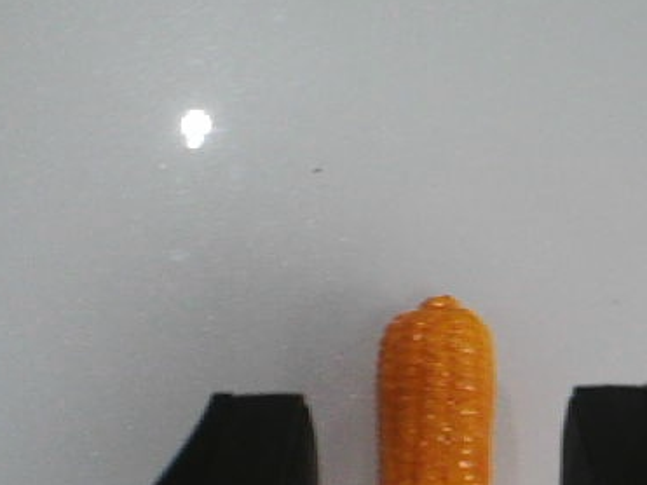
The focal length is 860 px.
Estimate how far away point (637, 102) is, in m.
0.401
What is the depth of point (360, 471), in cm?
33.3
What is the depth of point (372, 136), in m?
0.388
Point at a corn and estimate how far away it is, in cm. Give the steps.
Pixel: (436, 346)
Opposite edges: (381, 478), (489, 478)
Size in the image = 489 - 381 = 108 px
Real size ~ 3.7 cm
Distance = focal length * real size / size in the image = 860 * 3.7 / 108 = 29.5 cm
